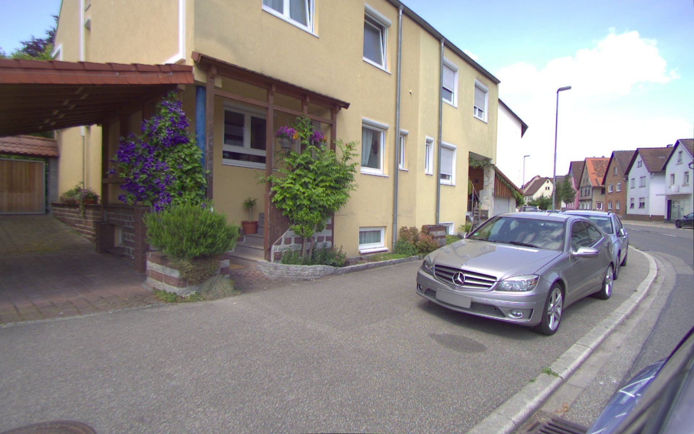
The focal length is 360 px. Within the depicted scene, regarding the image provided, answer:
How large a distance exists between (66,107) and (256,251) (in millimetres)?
4209

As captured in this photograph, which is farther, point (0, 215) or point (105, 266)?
point (0, 215)

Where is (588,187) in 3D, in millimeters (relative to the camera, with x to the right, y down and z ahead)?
(49672, -4948, 72239)

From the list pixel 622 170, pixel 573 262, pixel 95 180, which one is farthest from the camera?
pixel 622 170

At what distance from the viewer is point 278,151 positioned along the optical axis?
24.6ft

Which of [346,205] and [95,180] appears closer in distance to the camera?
[346,205]

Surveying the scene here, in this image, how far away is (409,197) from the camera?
1075 centimetres

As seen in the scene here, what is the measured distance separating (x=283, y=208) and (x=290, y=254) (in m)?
0.87

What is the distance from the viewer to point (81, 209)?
966 centimetres

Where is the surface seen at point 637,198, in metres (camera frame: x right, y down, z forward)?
(41.48, -1.91, 50.38)

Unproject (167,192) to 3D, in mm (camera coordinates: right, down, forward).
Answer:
(-2604, -295, 5359)

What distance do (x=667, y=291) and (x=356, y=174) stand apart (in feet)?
21.5

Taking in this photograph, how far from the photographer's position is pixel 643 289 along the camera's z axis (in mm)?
6833

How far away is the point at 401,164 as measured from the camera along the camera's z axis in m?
10.6

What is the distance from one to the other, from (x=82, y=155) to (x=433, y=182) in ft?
35.2

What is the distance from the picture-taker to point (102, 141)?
27.6 ft

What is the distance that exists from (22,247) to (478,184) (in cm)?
1627

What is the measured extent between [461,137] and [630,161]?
2276 inches

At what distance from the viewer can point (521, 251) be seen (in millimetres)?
4684

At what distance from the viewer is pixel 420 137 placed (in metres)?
11.1

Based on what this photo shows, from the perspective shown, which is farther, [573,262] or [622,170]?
[622,170]

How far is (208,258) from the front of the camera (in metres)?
5.24

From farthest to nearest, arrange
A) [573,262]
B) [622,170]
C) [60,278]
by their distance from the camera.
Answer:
[622,170], [60,278], [573,262]
